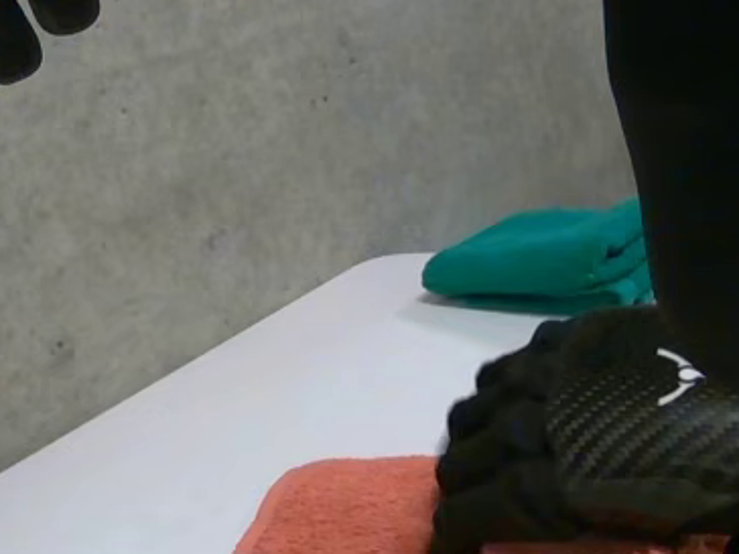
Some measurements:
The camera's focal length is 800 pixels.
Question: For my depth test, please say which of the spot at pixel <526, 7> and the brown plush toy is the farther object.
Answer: I can't tell, because I don't see any brown plush toy.

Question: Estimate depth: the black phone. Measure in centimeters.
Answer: I can't tell, because I don't see any black phone.

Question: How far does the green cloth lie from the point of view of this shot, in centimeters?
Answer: 67.1 cm.

